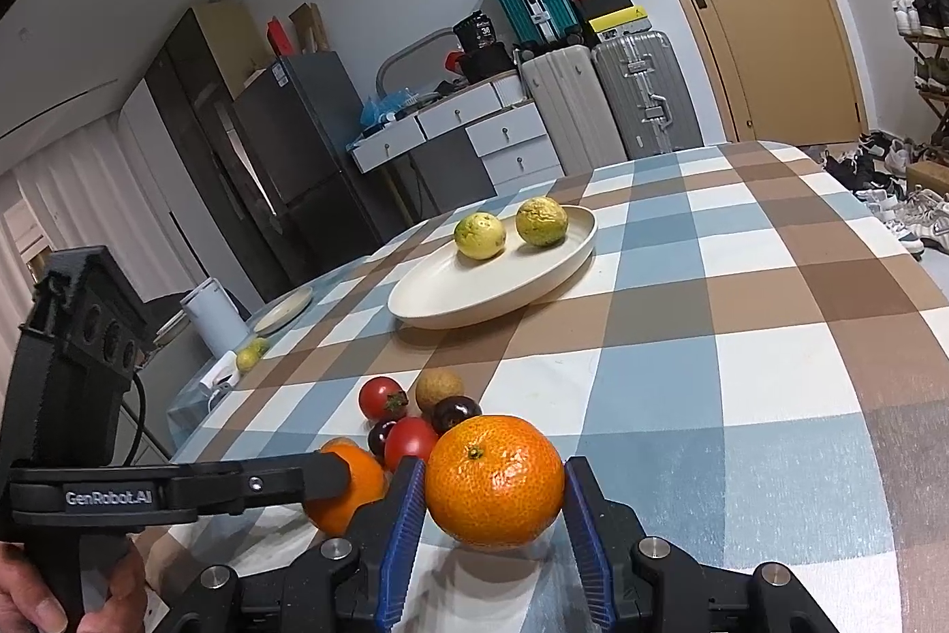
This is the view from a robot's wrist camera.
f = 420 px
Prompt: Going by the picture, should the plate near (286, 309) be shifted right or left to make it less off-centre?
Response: Right.

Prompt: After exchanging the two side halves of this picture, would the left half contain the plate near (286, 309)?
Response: No.

